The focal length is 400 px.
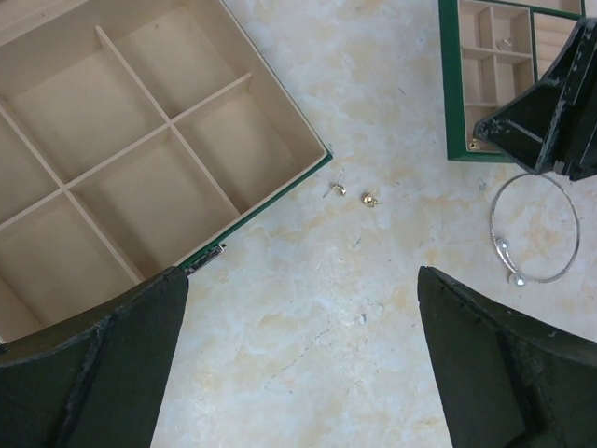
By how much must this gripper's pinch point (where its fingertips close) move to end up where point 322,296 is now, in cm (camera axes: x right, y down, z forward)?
(1.9, 4.0, 18.4)

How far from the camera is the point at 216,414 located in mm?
305

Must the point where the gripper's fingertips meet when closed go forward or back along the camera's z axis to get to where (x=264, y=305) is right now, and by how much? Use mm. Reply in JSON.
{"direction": "forward", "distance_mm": 171}

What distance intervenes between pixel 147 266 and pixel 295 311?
119 mm

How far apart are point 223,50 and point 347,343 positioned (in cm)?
25.4

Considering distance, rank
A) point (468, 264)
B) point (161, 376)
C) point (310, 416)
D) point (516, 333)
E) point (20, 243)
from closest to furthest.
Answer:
point (516, 333)
point (161, 376)
point (20, 243)
point (310, 416)
point (468, 264)

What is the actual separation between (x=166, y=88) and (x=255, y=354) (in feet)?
0.71

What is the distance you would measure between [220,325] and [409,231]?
181 millimetres

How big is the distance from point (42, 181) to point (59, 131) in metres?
0.04

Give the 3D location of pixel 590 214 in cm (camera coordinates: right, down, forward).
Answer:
(30.4, -1.0, 41.4)

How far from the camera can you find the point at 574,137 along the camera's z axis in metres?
0.26

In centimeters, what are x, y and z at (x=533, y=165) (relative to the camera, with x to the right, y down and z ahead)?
(17.2, -4.3, 29.2)

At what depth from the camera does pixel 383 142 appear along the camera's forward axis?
358mm

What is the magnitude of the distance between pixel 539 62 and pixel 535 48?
0.01m

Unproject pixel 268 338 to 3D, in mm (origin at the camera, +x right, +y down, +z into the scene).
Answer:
(-24, 90, 319)

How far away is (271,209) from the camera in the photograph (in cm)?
32.7

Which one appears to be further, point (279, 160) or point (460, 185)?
point (460, 185)

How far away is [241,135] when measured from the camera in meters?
0.32

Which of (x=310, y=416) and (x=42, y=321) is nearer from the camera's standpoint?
(x=42, y=321)

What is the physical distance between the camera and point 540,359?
7.2 cm

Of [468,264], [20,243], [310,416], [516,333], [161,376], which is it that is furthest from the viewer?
[468,264]

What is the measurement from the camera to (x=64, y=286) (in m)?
0.28

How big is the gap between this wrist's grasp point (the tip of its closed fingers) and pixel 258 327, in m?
0.18

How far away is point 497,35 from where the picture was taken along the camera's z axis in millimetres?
395

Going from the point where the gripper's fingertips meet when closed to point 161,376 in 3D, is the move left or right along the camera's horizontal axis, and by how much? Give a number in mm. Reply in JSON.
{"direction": "left", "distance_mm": 43}

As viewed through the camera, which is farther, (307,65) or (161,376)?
(307,65)

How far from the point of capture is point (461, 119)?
0.36m
